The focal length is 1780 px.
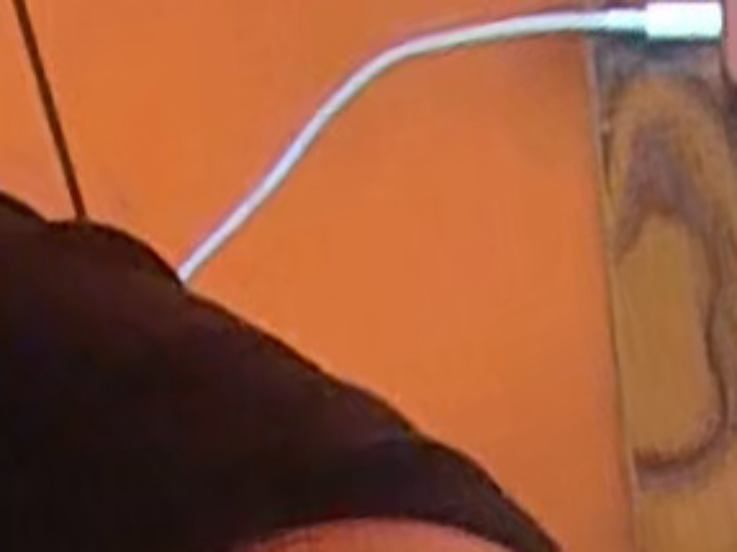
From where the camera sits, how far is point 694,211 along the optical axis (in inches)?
14.02

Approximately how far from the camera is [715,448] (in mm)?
314

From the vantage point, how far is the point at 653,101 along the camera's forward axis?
378 millimetres

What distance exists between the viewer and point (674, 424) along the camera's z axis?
0.318m

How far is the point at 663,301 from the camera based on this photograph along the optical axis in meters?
0.337

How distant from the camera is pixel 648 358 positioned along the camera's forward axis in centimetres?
32.6
